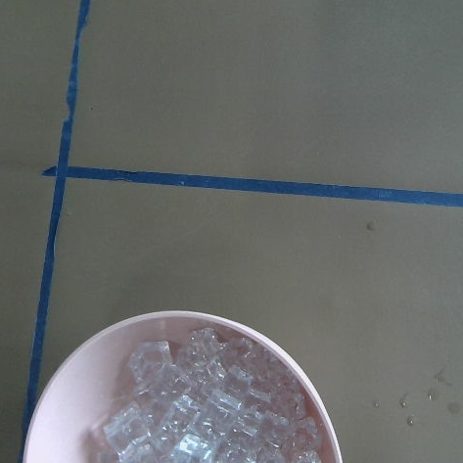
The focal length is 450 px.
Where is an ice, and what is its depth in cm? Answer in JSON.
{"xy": [150, 355], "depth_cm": 33.4}
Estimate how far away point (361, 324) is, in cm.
35.4
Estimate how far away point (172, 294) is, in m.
0.379
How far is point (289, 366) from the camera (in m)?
0.265
